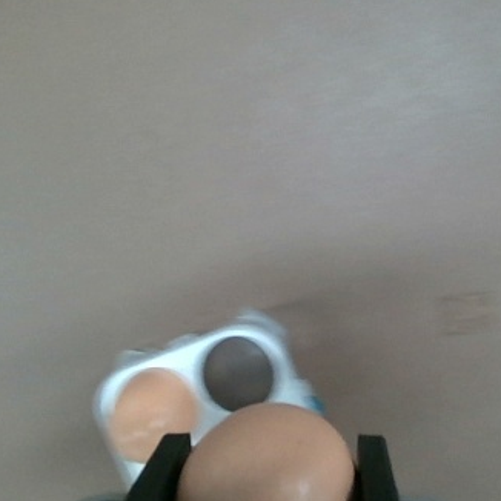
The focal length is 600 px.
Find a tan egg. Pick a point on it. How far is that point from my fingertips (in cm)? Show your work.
Where the fingertips would meet: pixel (276, 467), depth ≈ 16.4 cm
Tan egg: pixel (155, 403), depth ≈ 28.2 cm
Forward = object depth − fingertip depth = 28.2 − 16.4 = 11.8 cm
Right of the fingertips ≈ -6.5 cm
Down from the fingertips ≈ 1.3 cm
Distance = √(forward² + right² + down²) = √(11.8² + (-6.5)² + 1.3²) = 13.5 cm
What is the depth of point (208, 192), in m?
0.33
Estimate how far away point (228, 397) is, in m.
0.30
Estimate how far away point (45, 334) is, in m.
0.34
